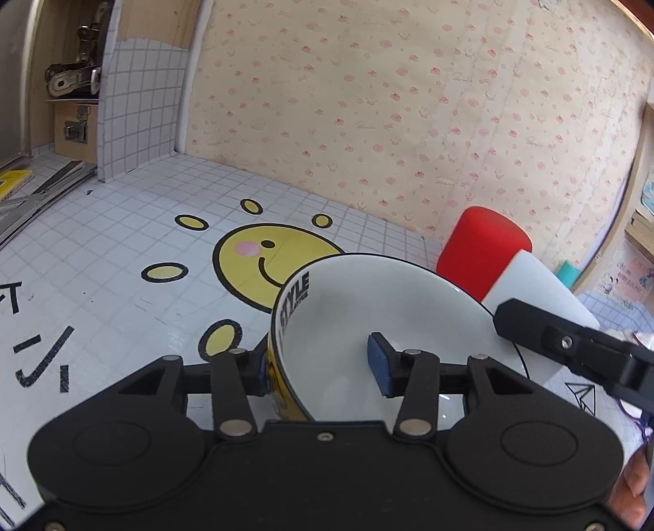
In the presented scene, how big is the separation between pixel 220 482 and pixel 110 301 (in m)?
0.161

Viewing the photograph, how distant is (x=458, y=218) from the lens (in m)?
0.347

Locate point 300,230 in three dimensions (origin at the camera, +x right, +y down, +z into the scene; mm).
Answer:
(-23, -37, 290)

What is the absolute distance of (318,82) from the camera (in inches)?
11.67

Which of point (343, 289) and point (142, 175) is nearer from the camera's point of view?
point (343, 289)

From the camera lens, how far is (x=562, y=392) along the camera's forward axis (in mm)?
195

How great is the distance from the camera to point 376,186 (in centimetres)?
35.5

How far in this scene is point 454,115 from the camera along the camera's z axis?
28.2cm

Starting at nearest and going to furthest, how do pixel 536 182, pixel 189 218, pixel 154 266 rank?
1. pixel 154 266
2. pixel 189 218
3. pixel 536 182

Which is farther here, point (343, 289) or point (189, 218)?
point (189, 218)

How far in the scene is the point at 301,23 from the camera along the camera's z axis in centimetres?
25.6

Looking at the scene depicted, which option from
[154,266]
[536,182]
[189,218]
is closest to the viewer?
[154,266]

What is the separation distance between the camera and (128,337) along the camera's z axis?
14.2 cm

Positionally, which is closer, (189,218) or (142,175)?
(189,218)

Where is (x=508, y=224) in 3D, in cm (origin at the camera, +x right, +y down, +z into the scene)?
(17.3, -4.1, 24.7)

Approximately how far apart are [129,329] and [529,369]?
0.704 feet

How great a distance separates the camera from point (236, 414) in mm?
64

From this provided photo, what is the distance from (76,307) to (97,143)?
0.676 ft

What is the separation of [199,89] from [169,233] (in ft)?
0.749

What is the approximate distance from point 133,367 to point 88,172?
26.0 cm

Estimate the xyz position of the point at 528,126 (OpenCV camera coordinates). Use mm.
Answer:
(232, -162, 261)

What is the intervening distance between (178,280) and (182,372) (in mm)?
121

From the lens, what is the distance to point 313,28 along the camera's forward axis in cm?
25.8
